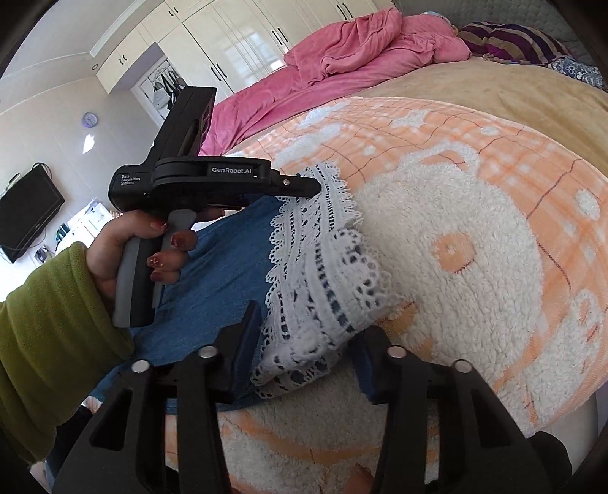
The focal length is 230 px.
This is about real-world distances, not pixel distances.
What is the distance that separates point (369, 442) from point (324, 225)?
0.124 m

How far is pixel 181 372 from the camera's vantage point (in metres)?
0.063

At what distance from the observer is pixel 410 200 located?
0.482 ft

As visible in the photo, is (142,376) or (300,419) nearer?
(142,376)

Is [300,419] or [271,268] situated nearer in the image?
[300,419]

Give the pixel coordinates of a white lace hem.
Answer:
(323, 247)

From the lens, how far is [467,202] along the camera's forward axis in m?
0.120

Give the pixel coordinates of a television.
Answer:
[27,213]

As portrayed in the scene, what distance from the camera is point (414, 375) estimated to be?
62 millimetres

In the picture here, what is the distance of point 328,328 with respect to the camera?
8.5 cm

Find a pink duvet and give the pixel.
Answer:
(342, 49)

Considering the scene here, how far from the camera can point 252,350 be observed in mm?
91

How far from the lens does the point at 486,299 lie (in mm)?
79

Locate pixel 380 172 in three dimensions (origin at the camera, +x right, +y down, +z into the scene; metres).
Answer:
(0.071, -0.070, 0.194)

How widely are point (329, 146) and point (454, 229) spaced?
23.8 centimetres

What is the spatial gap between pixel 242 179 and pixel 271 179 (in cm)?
2.6

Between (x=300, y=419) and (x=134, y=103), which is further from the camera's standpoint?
(x=134, y=103)

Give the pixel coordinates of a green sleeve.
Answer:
(46, 323)

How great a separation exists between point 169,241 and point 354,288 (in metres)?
0.156

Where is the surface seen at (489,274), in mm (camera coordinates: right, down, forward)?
(90, 12, 85)

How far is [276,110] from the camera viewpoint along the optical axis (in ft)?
2.249
